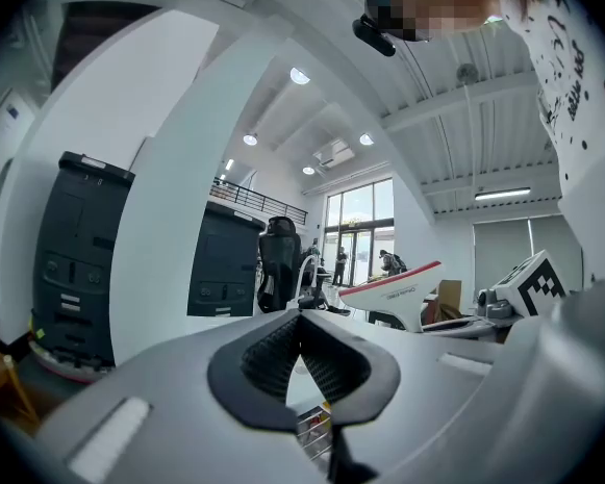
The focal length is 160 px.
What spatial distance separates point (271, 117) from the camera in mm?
4512

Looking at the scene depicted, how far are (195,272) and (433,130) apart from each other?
2796 mm

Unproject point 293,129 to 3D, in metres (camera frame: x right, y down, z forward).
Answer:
(-0.347, -4.157, 4.989)

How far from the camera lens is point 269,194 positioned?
21.117 feet

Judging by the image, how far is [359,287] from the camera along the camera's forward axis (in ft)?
0.685

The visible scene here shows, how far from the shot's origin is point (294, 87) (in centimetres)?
333.7

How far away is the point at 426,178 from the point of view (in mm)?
2388

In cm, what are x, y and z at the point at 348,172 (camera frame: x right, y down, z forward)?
(182.4, -275.6, 573.5)

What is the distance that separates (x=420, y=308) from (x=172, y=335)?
53.1 cm

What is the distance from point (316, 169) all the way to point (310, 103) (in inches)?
115.02

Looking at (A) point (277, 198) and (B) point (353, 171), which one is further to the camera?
(A) point (277, 198)

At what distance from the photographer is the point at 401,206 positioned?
4536mm

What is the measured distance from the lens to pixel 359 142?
4.811 m

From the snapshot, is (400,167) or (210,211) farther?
(400,167)

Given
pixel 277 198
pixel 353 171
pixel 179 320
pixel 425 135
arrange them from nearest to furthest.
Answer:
1. pixel 179 320
2. pixel 425 135
3. pixel 353 171
4. pixel 277 198

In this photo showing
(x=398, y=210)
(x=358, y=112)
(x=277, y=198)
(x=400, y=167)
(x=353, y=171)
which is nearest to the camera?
(x=358, y=112)

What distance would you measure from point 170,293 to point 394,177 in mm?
6161

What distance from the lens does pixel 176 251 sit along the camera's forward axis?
0.334 meters

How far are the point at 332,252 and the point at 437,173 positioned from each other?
16.035 ft

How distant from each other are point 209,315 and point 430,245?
5.171 m

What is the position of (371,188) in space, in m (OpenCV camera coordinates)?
(2.711, -2.069, 5.675)

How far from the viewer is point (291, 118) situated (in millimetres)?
4503
